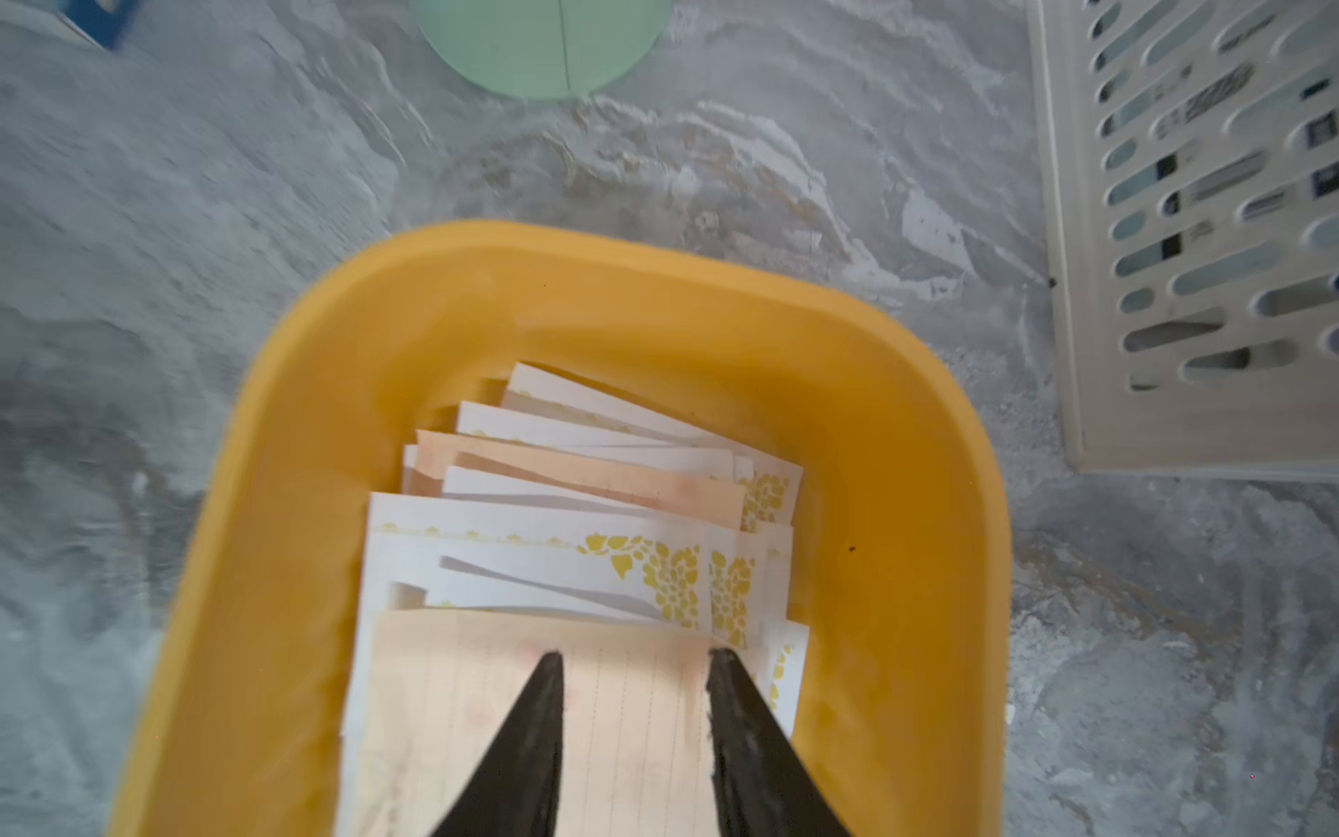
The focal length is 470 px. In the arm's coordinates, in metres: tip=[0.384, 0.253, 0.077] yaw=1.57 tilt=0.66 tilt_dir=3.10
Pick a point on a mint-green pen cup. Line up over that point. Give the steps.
Mint-green pen cup: pixel (542, 44)
Going straight down, the gripper lands at: (641, 622)
Error right in the picture ≈ -0.036 m
Error up in the picture ≈ 0.184 m
Picture right, in the arm's axes = (cos(yaw), sin(yaw)) = (cos(1.57), sin(1.57)) = (0.001, 1.000)
Picture up, in the arm's axes = (-sin(yaw), cos(yaw)) = (-1.000, 0.001)
Move = error right × picture right + error up × picture up = -0.036 × (0.001, 1.000) + 0.184 × (-1.000, 0.001) = (-0.184, -0.036) m
New position = tip + move = (0.384, 0.253) + (-0.184, -0.036) = (0.200, 0.217) m
Distance to move = √((-0.184)² + (-0.036)²) = 0.187 m
Lined up before moving (within 0.02 m)? 0.187 ≥ 0.02, so no
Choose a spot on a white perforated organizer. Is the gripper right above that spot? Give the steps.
White perforated organizer: pixel (1194, 219)
Going straight down, the gripper lands at: (641, 622)
Error right in the picture ≈ 0.166 m
Error up in the picture ≈ 0.112 m
Picture right, in the arm's axes = (cos(yaw), sin(yaw)) = (cos(1.57), sin(1.57)) = (0.001, 1.000)
Picture up, in the arm's axes = (-sin(yaw), cos(yaw)) = (-1.000, 0.001)
Move = error right × picture right + error up × picture up = 0.166 × (0.001, 1.000) + 0.112 × (-1.000, 0.001) = (-0.112, 0.166) m
New position = tip + move = (0.384, 0.253) + (-0.112, 0.166) = (0.272, 0.419) m
Distance to move = √((-0.112)² + 0.166²) = 0.200 m
Lined up (within 0.02 m)? 0.200 ≥ 0.02, so no
